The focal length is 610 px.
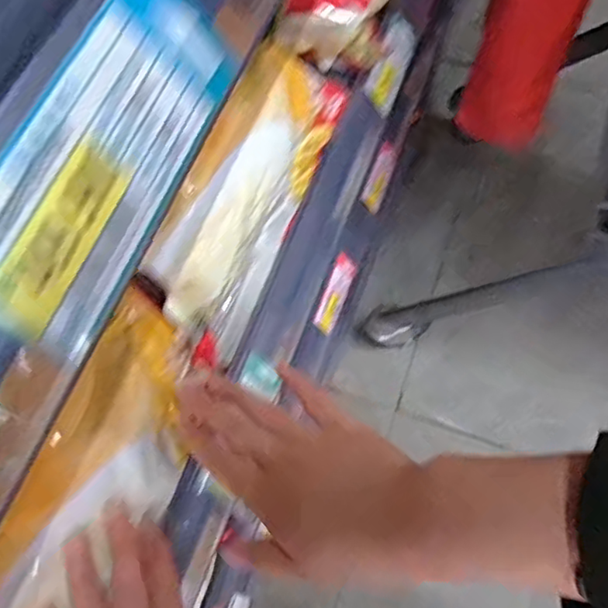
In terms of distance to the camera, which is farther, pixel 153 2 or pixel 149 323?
pixel 149 323

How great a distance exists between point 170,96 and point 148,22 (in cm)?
1.8

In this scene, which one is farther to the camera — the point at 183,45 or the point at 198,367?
the point at 198,367

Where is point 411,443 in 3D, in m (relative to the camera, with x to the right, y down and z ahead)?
(0.187, 0.243, 1.052)

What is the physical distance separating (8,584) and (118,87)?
0.268m

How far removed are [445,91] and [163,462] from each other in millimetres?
1068

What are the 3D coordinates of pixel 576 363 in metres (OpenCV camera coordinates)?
(0.492, 0.107, 1.092)

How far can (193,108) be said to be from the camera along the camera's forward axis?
0.527 feet

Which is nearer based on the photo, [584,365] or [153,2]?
[153,2]

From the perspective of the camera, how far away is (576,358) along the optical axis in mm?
1091

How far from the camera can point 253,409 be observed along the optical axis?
0.346 meters

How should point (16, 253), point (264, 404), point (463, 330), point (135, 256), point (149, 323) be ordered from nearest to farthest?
point (16, 253), point (135, 256), point (264, 404), point (149, 323), point (463, 330)

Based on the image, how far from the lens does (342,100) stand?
49.7cm

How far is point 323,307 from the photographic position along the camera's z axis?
2.327 ft

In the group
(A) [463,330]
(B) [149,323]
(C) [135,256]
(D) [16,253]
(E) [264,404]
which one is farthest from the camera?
(A) [463,330]

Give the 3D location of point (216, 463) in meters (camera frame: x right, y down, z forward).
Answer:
(-0.048, 0.088, 0.335)

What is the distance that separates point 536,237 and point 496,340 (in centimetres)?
21.6

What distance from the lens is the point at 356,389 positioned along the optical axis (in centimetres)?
106.5

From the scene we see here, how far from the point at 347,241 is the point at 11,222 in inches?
40.75

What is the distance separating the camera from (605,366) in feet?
3.578

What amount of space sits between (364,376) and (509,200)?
434mm

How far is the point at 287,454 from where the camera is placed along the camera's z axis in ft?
1.073

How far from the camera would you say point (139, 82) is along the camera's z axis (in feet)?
0.487
